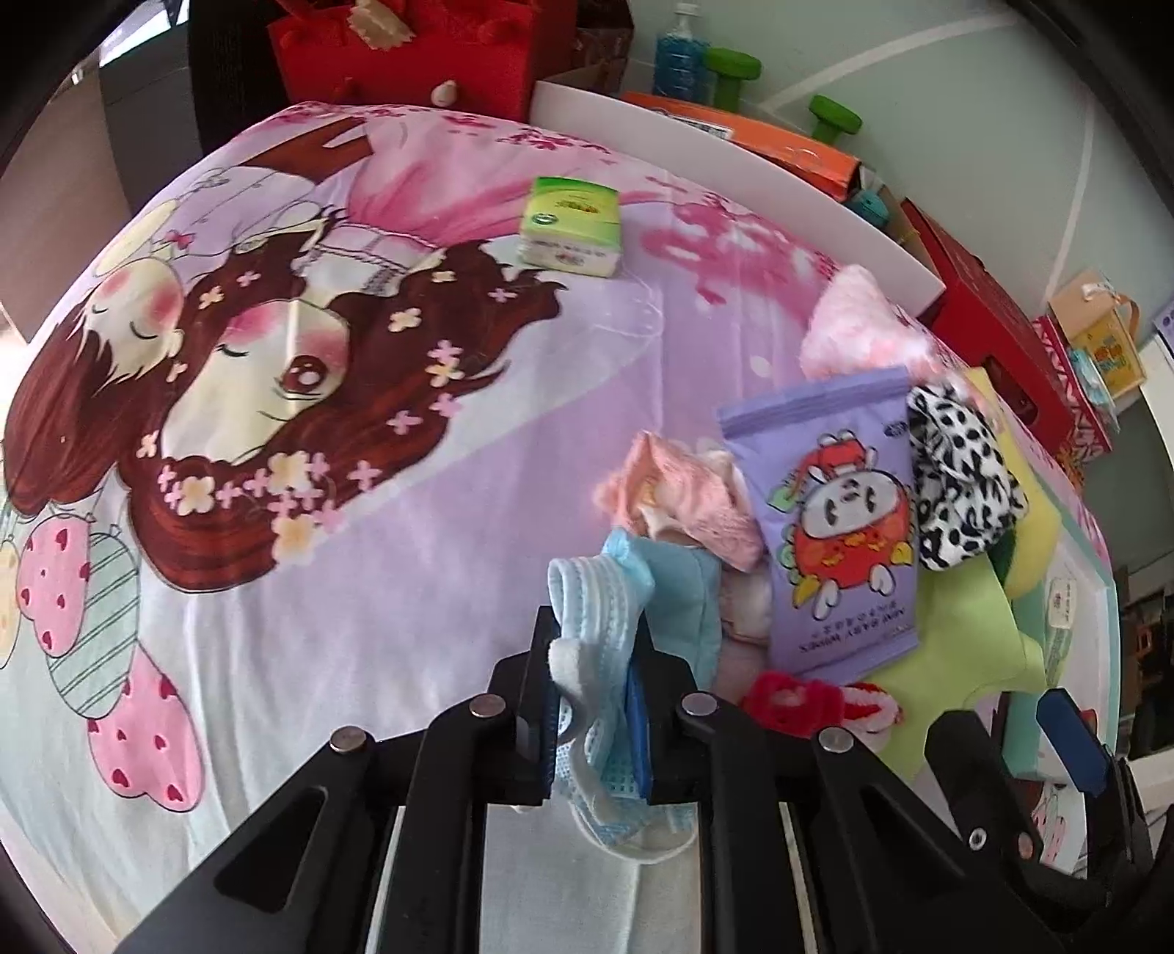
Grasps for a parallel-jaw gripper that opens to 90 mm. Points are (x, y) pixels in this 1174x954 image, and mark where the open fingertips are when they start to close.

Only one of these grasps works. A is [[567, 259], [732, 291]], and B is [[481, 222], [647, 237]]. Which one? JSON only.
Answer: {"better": "B", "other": "finger_hits_object"}

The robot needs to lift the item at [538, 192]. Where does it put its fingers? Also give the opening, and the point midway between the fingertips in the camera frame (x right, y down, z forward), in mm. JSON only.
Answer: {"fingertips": [[503, 217], [632, 241]], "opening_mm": 69, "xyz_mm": [-8, -144, 202]}

